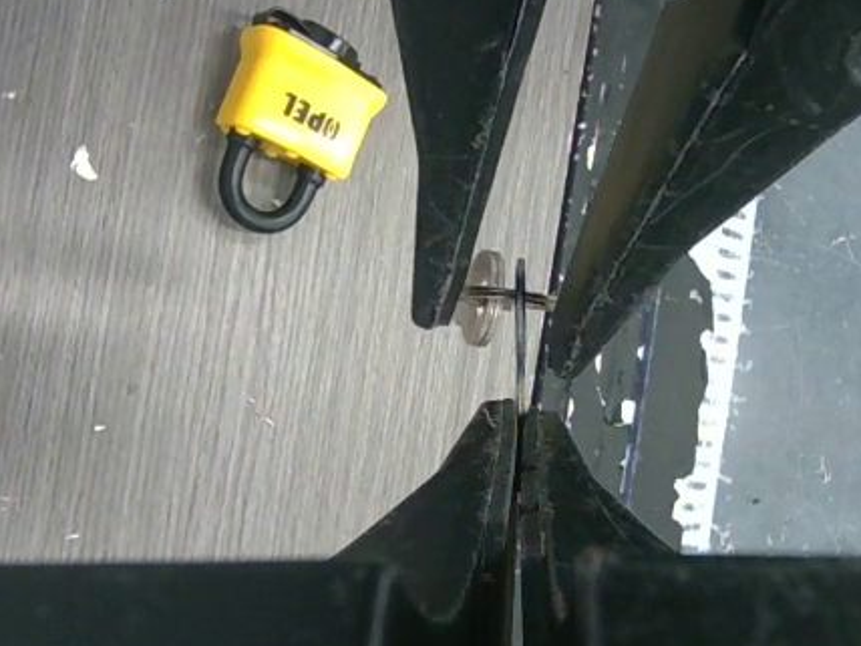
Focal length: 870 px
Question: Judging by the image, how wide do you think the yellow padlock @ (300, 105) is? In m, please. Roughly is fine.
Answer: 0.05 m

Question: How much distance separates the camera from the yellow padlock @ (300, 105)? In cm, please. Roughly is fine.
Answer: 28 cm

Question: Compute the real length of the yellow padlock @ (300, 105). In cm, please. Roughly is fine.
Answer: 7 cm

